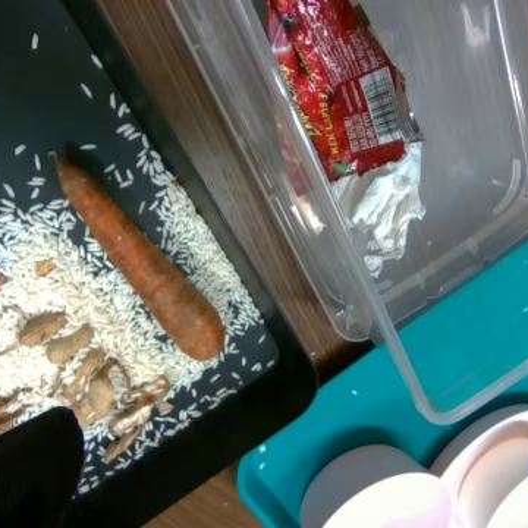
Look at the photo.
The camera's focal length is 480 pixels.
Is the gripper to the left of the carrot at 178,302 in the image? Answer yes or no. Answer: no
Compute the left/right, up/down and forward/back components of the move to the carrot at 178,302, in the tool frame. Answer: left by 6.8 cm / down by 5.2 cm / forward by 14.0 cm
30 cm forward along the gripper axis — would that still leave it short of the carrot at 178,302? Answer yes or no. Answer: no
